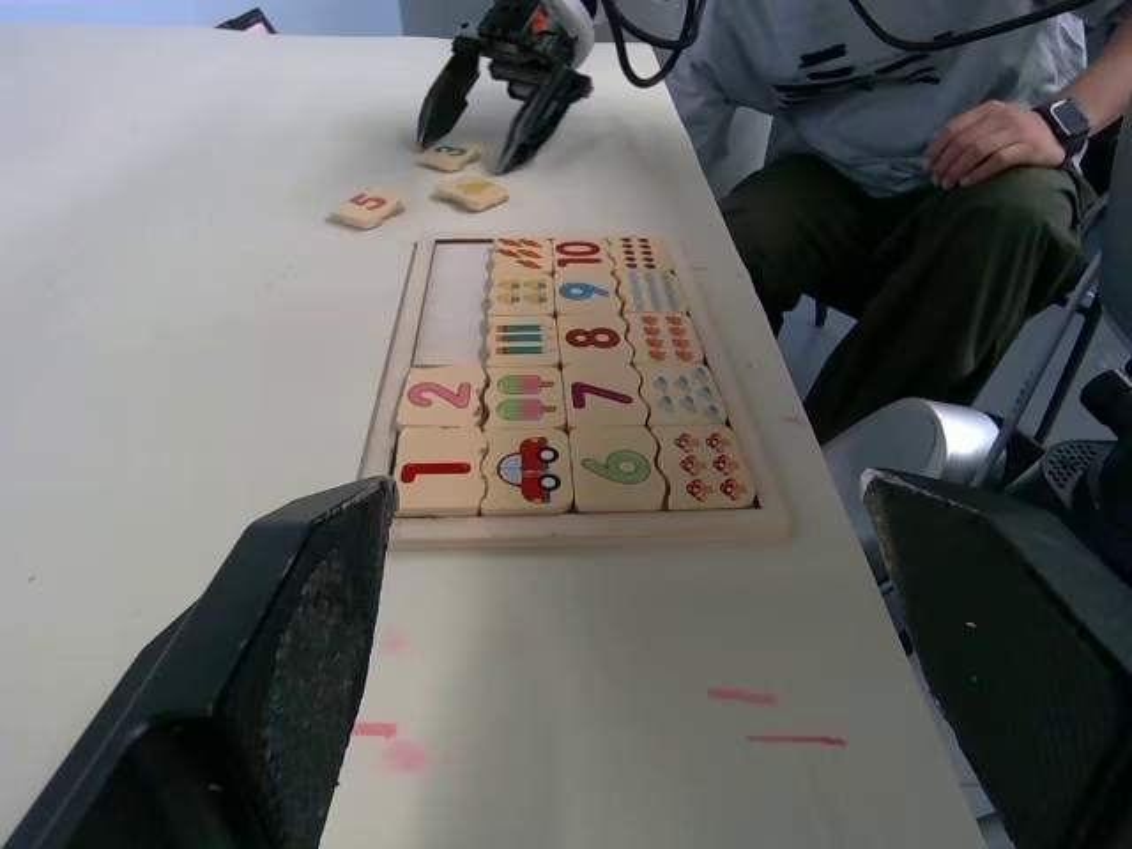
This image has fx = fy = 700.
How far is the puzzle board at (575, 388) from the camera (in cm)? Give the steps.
Real size ≈ 13.6 cm
Edges: (377, 393), (736, 385)
Size in the image = √((736 - 377)² + (393 - 385)²) = 359 px
Distance from the camera = focal length · real size / size in the image = 700 · 13.6 / 359 = 26.5 cm
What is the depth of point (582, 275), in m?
0.324
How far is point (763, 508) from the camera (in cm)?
21.9
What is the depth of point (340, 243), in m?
0.353
